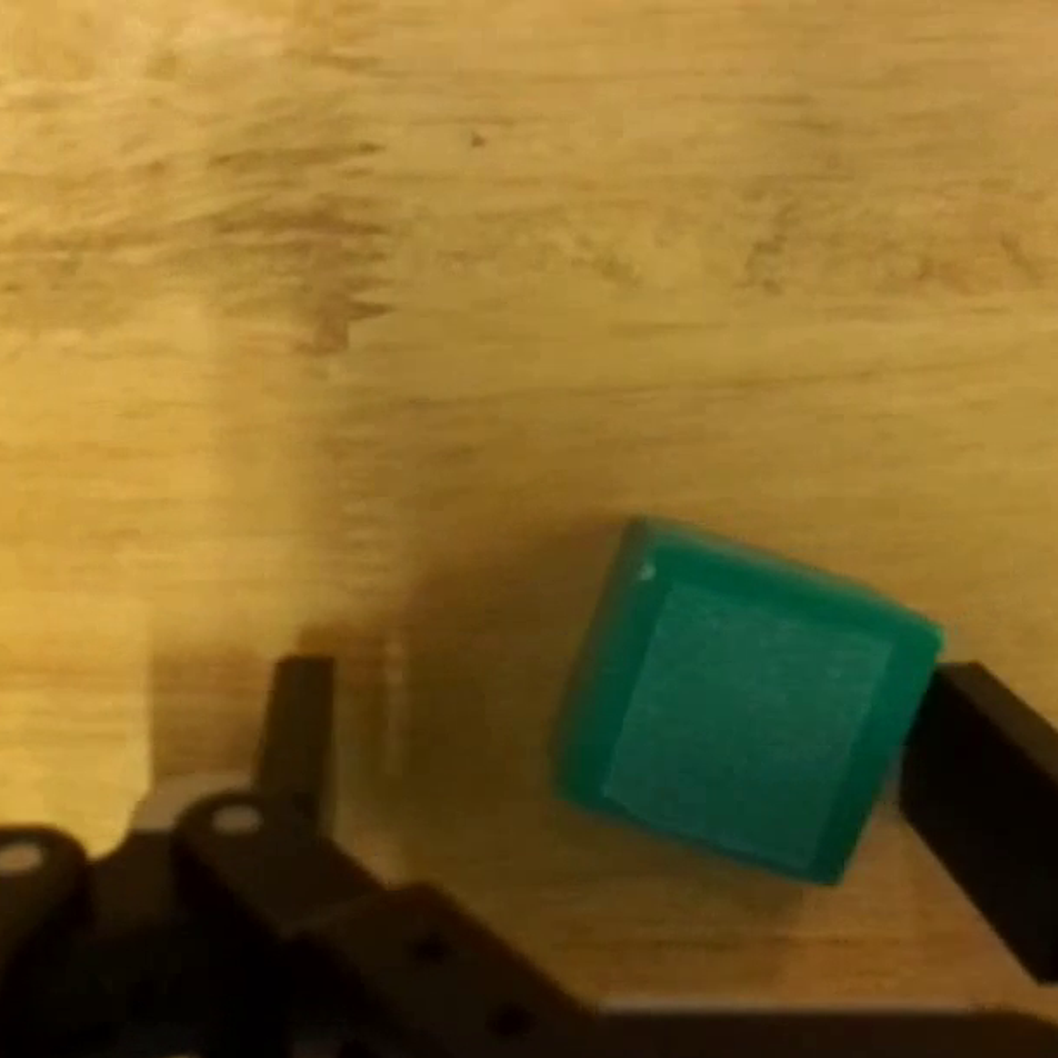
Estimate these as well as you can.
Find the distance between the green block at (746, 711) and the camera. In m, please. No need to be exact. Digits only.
0.14

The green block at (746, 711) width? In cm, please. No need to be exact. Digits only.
4

